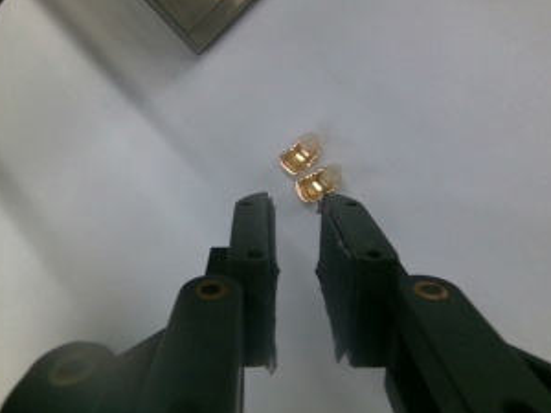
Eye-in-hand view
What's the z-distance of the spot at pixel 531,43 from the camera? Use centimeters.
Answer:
12.4 centimeters or so.
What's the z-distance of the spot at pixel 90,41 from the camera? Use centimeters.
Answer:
15.5 centimeters or so.
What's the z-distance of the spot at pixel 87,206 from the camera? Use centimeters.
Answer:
15.3 centimeters or so.
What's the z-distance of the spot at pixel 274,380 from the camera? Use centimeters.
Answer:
13.7 centimeters or so.
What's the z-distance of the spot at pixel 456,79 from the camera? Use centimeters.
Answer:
12.8 centimeters or so.
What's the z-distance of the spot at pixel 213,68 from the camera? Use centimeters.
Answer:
14.5 centimeters or so.
